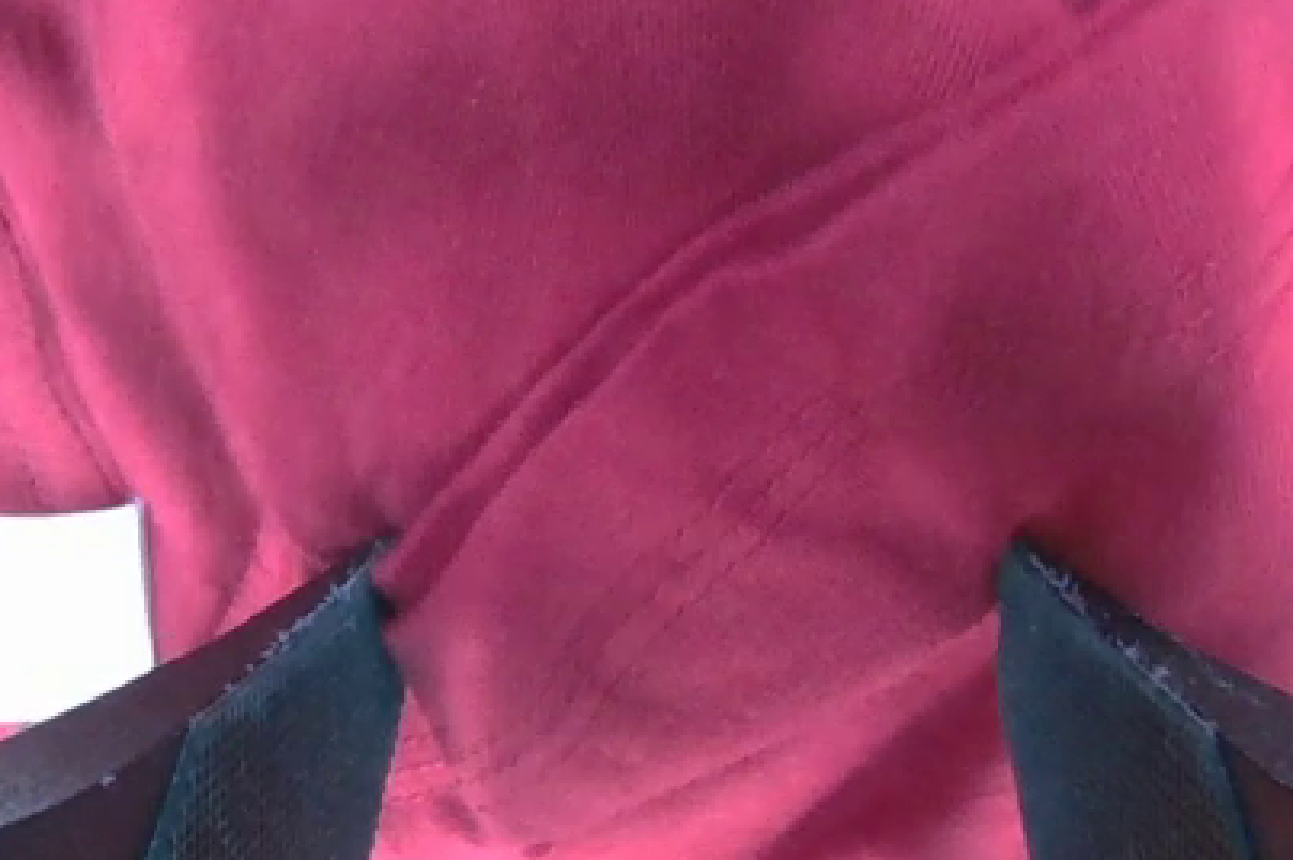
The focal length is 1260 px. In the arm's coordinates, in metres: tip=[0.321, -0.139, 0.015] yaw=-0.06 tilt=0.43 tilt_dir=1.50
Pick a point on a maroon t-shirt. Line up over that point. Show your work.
Maroon t-shirt: pixel (723, 280)
Spot straight below the gripper: (701, 588)
Offset right in the picture ~ 0.003 m
Offset up in the picture ~ 0.037 m
Picture right, in the arm's axes = (cos(yaw), sin(yaw)) = (cos(-0.06), sin(-0.06)) = (0.998, -0.060)
Picture up, in the arm's axes = (-sin(yaw), cos(yaw)) = (0.060, 0.998)
Move = offset right * picture right + offset up * picture up = 0.003 * (0.998, -0.060) + 0.037 * (0.060, 0.998) = (0.005, 0.037) m
New position = tip + move = (0.321, -0.139) + (0.005, 0.037) = (0.326, -0.102) m
Distance to move = sqrt(0.005**2 + 0.037**2) = 0.037 m
Lined up to begin with (within 0.02 m)? 0.037 >= 0.02, so no
